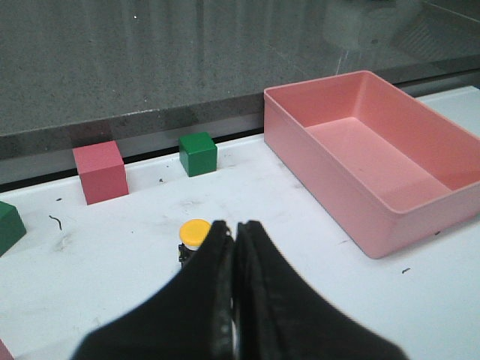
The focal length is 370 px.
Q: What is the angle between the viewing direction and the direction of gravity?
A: 49°
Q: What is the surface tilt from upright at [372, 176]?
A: 88°
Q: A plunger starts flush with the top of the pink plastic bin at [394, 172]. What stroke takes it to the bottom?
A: 9.7 centimeters
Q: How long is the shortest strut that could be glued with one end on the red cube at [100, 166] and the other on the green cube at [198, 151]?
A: 8.9 centimeters
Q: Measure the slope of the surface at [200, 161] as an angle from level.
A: 89°
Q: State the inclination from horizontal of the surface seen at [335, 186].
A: 87°
